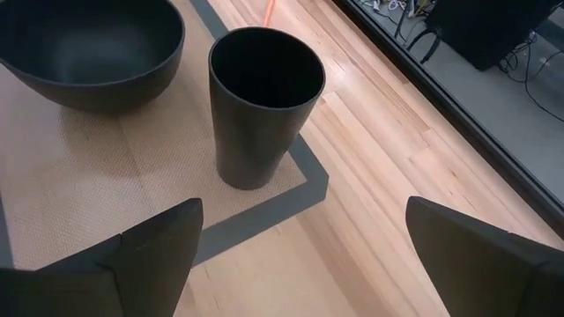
The maximum extent of the dark cup at <267, 73> is roughly 12 centimetres.
The segment joining the dark cup at <267, 73> and the dark bowl at <91, 49> has a length of 21 centimetres.
As for the dark cup at <267, 73> and the dark bowl at <91, 49>, the farther away is the dark bowl.
